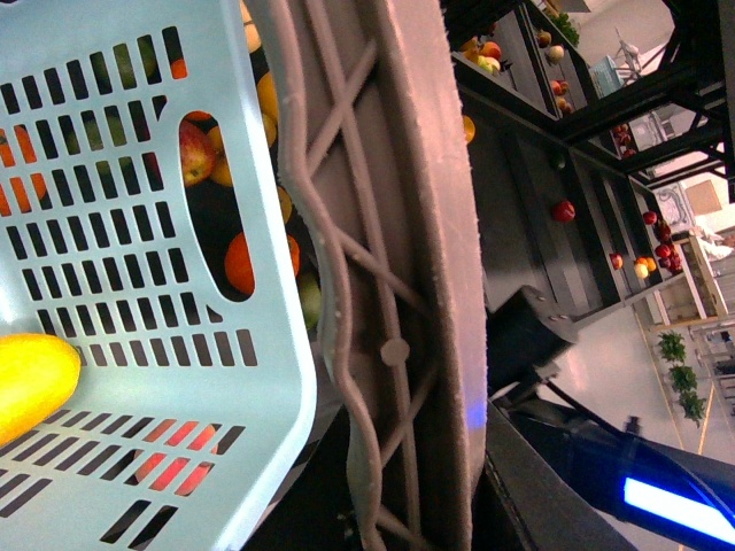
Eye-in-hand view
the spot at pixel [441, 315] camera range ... 0.065 metres
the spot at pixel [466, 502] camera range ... 0.064 metres
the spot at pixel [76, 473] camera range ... 0.239 metres
